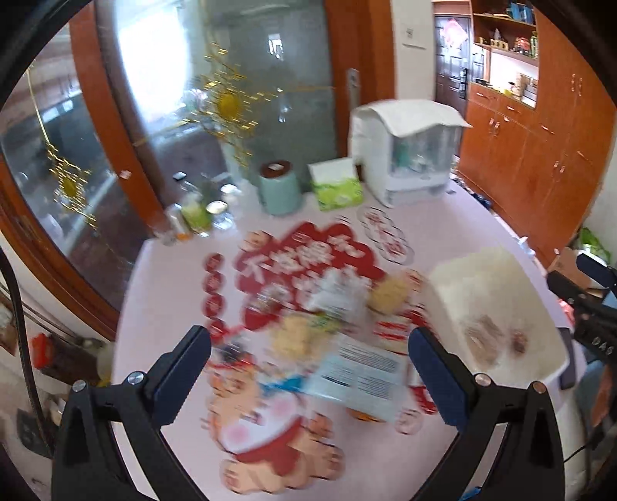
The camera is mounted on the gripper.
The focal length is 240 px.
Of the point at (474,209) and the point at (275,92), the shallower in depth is the point at (275,92).
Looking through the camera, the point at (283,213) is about 66.4 centimetres away.
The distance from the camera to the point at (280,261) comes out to 55.8 centimetres.
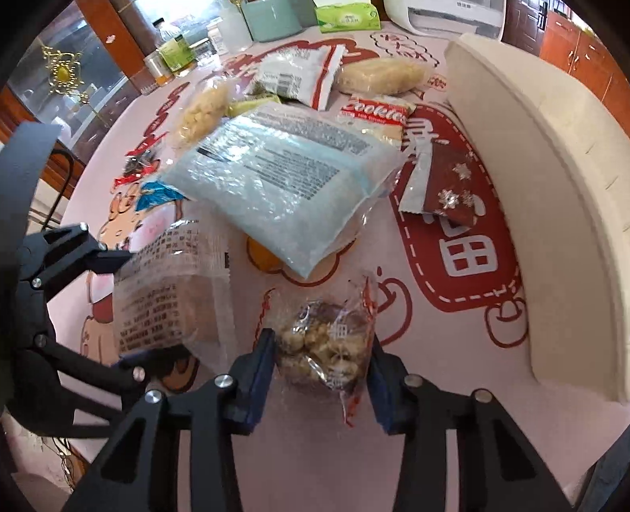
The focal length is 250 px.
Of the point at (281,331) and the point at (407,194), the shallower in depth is the point at (281,331).
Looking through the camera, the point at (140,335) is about 11.3 centimetres away.
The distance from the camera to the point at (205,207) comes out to 13.4 centimetres.
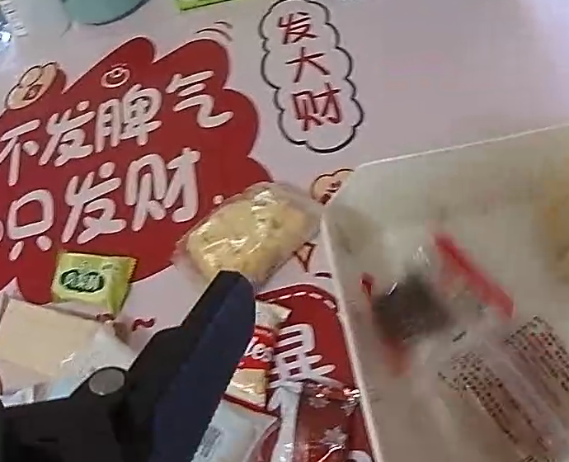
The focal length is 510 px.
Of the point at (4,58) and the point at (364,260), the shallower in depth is the point at (364,260).
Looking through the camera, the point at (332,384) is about 33.4 centimetres away.
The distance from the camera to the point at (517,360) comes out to 27.2 centimetres.
